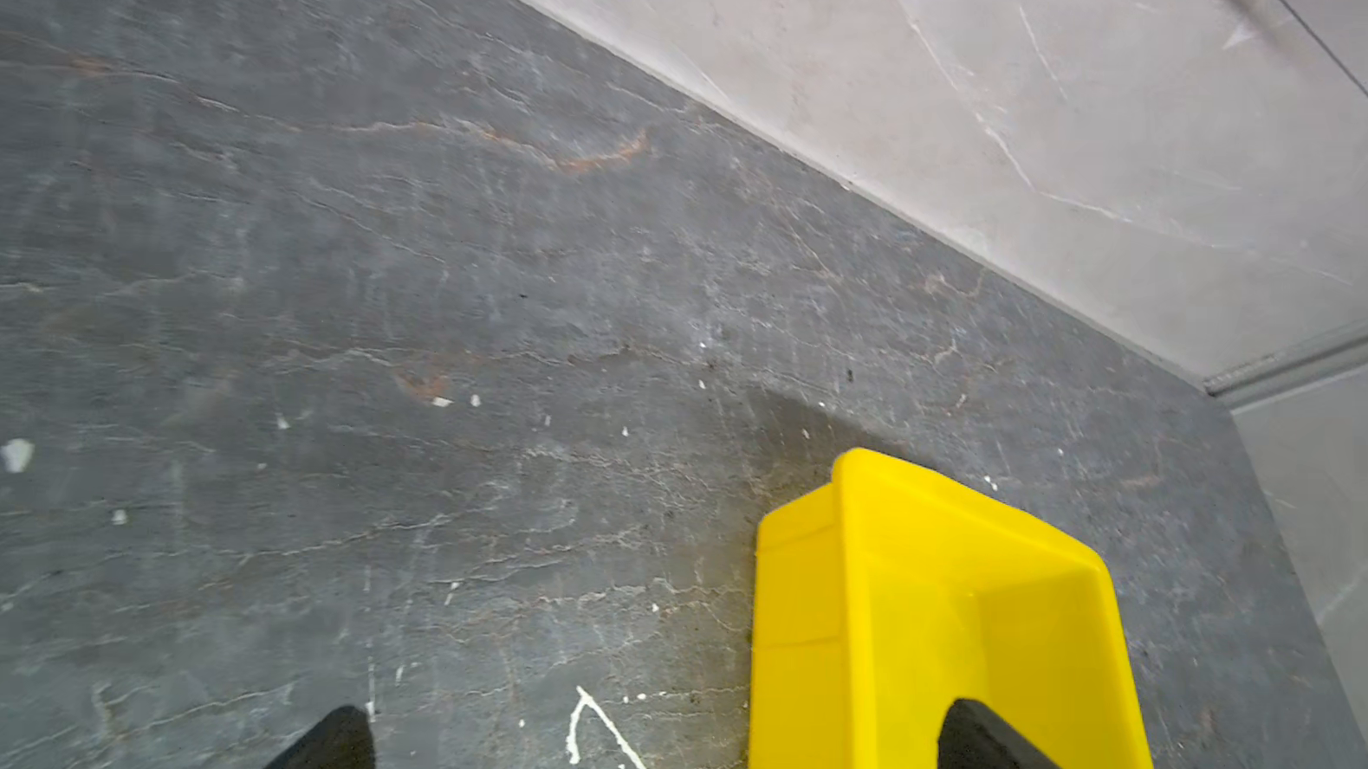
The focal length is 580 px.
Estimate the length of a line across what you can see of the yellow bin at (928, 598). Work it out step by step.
Actual span: about 18.1 cm
Edge pixels: (751, 703), (1137, 703)
Span in the image = 1137 - 751 = 386 px
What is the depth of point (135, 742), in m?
0.170
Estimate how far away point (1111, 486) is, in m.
0.488
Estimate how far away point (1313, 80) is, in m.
0.416
